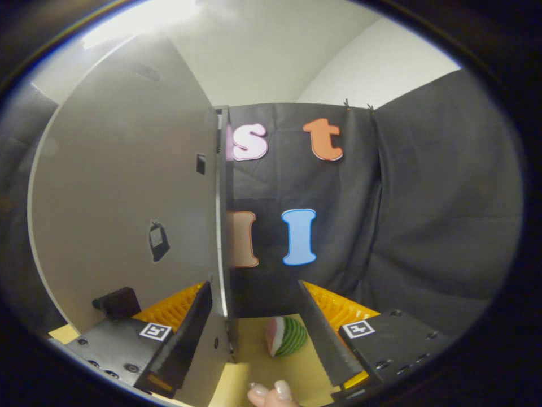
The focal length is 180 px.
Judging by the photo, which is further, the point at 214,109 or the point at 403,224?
the point at 403,224

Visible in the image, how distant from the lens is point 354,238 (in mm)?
701

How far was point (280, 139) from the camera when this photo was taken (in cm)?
77.3

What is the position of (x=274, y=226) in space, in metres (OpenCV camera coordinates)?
(0.014, 0.111, 0.764)

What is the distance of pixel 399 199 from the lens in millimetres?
629

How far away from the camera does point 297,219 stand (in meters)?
0.756

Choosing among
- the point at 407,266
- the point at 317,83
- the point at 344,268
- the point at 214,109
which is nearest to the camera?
the point at 214,109

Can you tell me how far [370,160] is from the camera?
0.717 m

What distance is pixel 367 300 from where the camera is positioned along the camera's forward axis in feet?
2.199

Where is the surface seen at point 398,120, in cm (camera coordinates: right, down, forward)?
(59.3, -43.9, 61.2)

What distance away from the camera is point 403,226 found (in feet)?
1.941

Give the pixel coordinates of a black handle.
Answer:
(118, 302)

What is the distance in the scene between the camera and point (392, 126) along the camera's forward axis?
656mm

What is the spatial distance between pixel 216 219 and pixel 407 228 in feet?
2.241

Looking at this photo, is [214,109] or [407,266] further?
[407,266]

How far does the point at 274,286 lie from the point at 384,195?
681 mm

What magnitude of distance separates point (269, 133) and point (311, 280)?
768 millimetres

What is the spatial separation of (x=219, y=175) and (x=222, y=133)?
0.344 feet
